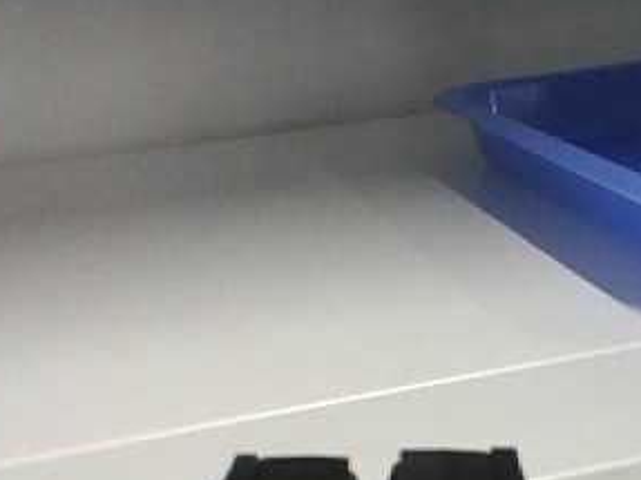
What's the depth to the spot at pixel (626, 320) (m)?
0.298 metres
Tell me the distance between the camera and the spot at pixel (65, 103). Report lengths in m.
0.582 metres
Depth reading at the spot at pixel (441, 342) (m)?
0.297 metres
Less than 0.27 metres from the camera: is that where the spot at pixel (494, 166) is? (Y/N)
N
